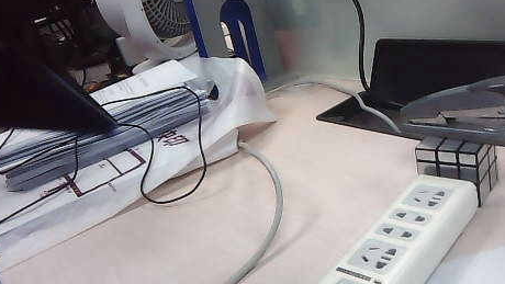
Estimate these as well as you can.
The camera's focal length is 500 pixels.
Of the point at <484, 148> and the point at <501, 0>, the point at <501, 0> is higher.
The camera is 27.8 cm above the tabletop.
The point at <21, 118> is 20.2 cm above the tabletop.
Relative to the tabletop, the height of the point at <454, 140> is 5.7 cm.
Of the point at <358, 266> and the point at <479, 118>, the point at <479, 118> is higher.
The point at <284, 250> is 0.0 cm above the tabletop.
